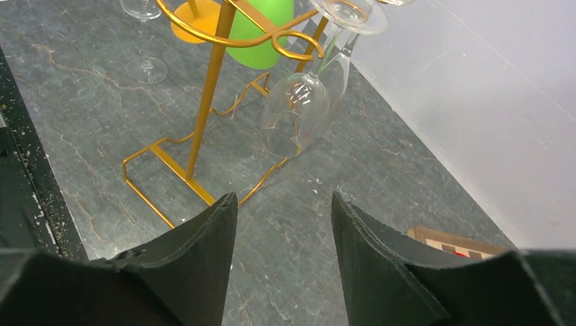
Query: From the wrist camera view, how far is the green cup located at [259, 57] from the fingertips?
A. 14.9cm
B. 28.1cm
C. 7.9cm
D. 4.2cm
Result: B. 28.1cm
